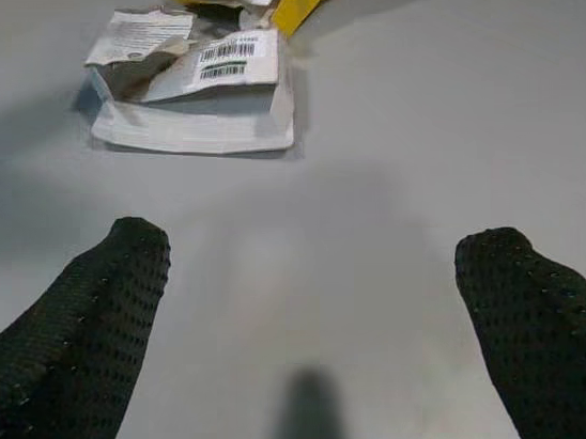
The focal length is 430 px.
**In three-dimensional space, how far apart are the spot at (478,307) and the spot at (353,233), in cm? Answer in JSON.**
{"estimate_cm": 9.9}

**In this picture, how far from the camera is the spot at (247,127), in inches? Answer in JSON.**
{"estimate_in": 9.2}

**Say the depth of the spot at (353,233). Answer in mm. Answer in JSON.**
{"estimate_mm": 191}

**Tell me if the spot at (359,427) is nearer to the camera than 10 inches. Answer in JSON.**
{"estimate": true}

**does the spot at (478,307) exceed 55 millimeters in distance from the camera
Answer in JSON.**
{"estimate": true}

